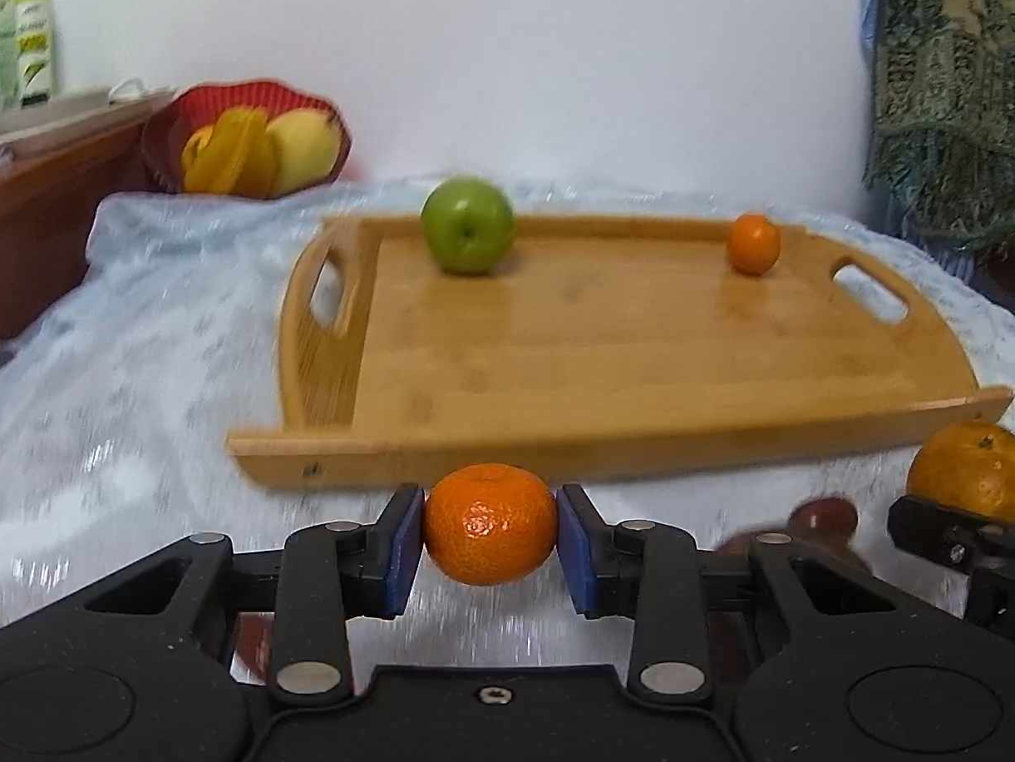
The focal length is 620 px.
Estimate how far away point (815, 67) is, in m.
0.698
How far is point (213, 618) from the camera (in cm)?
7.7
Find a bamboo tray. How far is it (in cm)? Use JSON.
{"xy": [614, 351], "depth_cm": 30.9}
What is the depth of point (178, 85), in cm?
66.4
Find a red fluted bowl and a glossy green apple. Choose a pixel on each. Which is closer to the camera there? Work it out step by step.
Red fluted bowl: pixel (194, 106), depth ≈ 58.4 cm
Glossy green apple: pixel (466, 215), depth ≈ 35.6 cm
Depths: 35.6 < 58.4
Closer: glossy green apple
